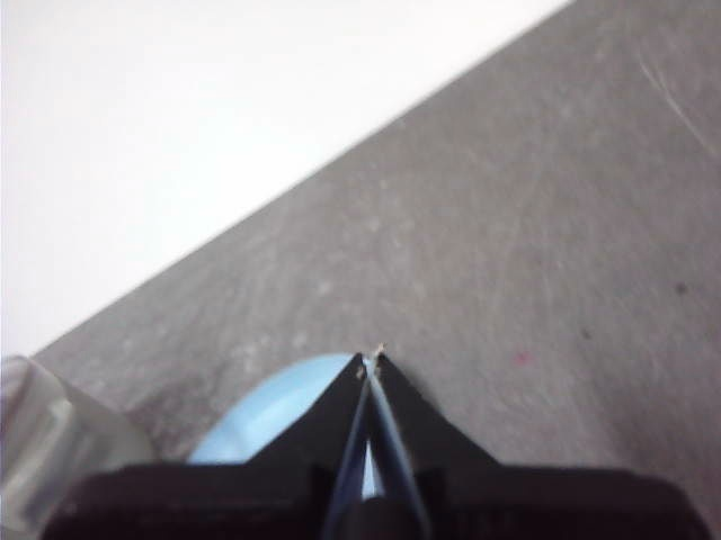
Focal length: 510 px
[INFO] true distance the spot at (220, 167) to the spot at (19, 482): 58.6 centimeters
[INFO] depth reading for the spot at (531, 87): 55.3 centimeters
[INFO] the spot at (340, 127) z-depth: 75.9 centimeters
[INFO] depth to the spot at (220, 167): 78.7 centimeters
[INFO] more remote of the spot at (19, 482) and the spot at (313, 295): the spot at (313, 295)
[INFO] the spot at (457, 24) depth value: 68.6 centimeters
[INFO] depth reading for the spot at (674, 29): 46.6 centimeters
